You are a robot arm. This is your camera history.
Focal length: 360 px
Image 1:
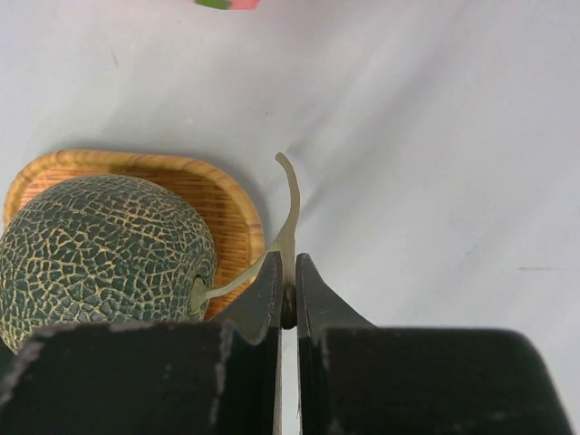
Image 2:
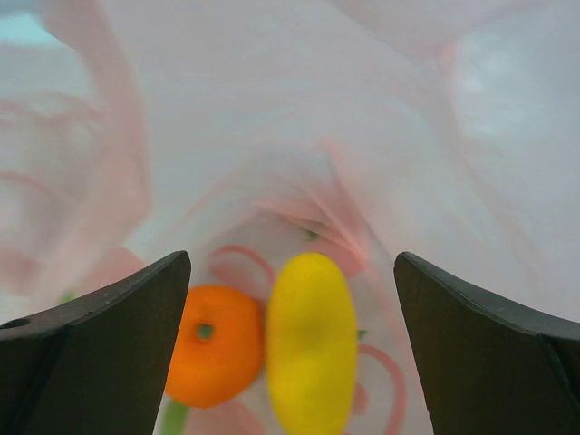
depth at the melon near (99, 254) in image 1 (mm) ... 161
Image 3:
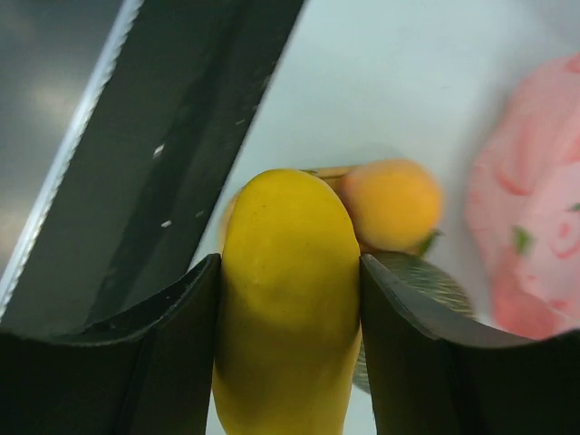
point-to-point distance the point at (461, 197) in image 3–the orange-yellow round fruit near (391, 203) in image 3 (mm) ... 152
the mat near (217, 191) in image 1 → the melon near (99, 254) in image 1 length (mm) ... 96
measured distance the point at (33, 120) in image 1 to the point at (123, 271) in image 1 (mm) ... 188
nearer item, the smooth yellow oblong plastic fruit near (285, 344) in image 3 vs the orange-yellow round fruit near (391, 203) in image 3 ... smooth yellow oblong plastic fruit
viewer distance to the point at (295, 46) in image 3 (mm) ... 320
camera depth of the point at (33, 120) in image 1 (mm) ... 268
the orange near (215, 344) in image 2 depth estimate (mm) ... 222
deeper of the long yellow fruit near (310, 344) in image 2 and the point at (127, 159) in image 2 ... point at (127, 159) in image 2
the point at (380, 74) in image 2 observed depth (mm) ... 353
